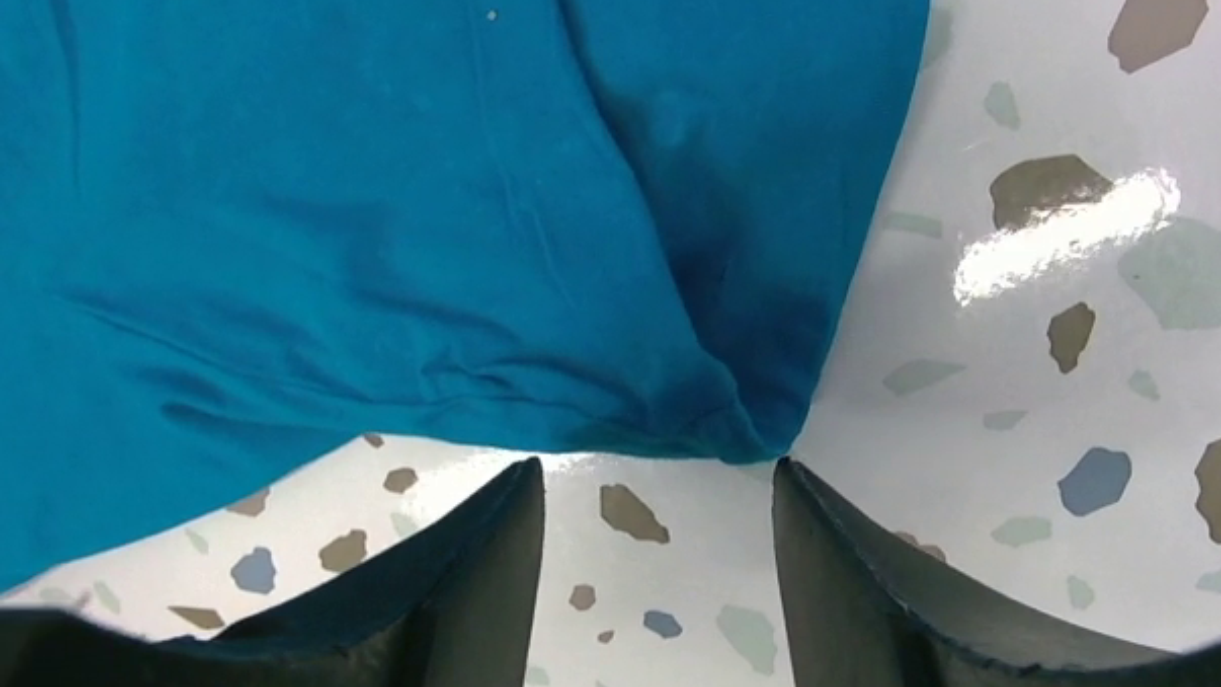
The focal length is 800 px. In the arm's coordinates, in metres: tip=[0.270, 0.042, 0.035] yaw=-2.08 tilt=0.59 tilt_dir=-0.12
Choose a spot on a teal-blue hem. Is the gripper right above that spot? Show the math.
Teal-blue hem: pixel (531, 430)
Going straight down, the gripper lands at: (680, 442)
Gap right in the picture ≈ -0.033 m
Gap up in the picture ≈ -0.001 m
Picture right, in the arm's axes = (cos(yaw), sin(yaw)) = (cos(-2.08), sin(-2.08)) = (-0.487, -0.873)
Picture up, in the arm's axes = (-sin(yaw), cos(yaw)) = (0.873, -0.487)
Move = gap right × picture right + gap up × picture up = -0.033 × (-0.487, -0.873) + (-0.001) × (0.873, -0.487) = (0.015, 0.029) m
New position = tip + move = (0.270, 0.042) + (0.015, 0.029) = (0.285, 0.071) m
Distance to move = √(0.015² + 0.029²) = 0.033 m
Lined up (within 0.02 m)? 0.033 ≥ 0.02, so no
